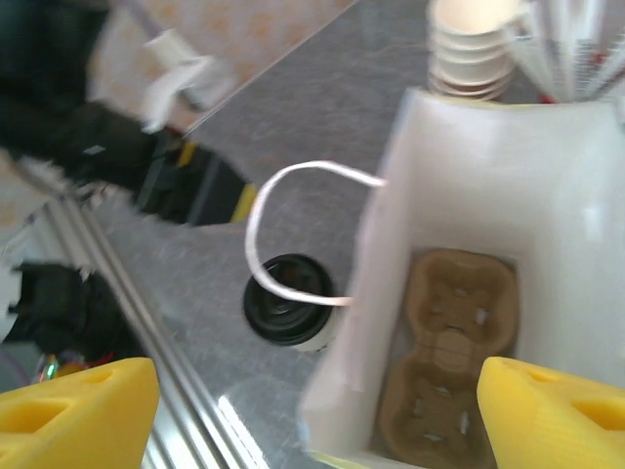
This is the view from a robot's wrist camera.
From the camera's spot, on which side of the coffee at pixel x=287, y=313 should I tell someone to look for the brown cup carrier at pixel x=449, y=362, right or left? right
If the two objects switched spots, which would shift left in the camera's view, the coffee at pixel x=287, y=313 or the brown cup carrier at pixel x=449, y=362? the brown cup carrier
